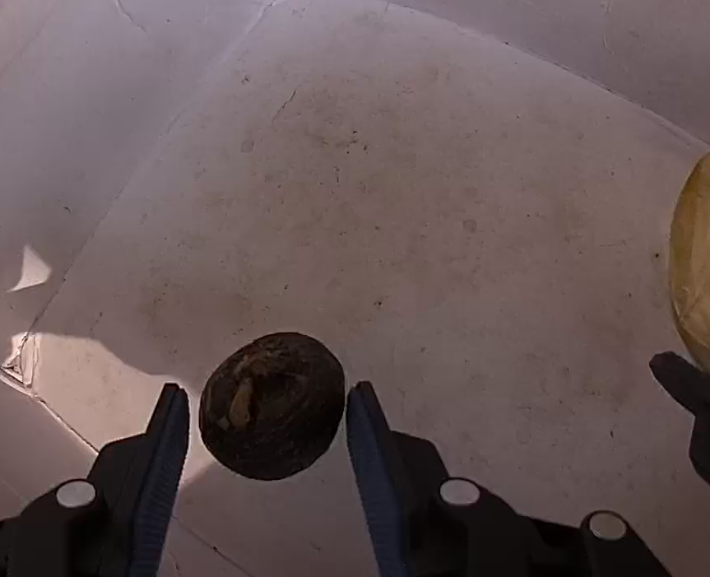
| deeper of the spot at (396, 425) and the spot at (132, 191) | The spot at (132, 191) |
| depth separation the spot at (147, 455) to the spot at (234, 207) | 4.1 inches |
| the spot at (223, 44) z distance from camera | 8.3 inches |
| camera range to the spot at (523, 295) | 6.8 inches |
